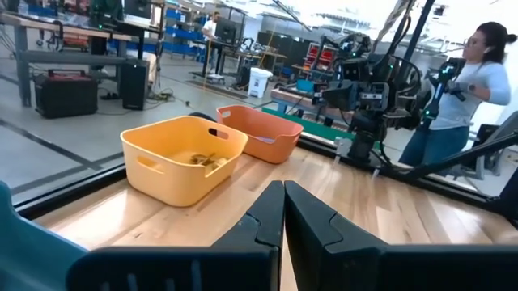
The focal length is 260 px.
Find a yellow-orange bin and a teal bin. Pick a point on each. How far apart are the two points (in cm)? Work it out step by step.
Yellow-orange bin: at (163, 144), depth ~ 49.1 cm
Teal bin: at (38, 255), depth ~ 24.5 cm
Offset in the image plane ~ 11.2 cm
Depth offset = 49.1 - 24.5 = 24.6 cm
Straight-line distance = sqrt(offset in the image plane**2 + depth offset**2) = sqrt(11.2**2 + 24.6**2) = 27.0 cm
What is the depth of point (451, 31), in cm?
322.5
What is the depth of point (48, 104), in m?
2.55
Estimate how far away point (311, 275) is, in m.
0.07
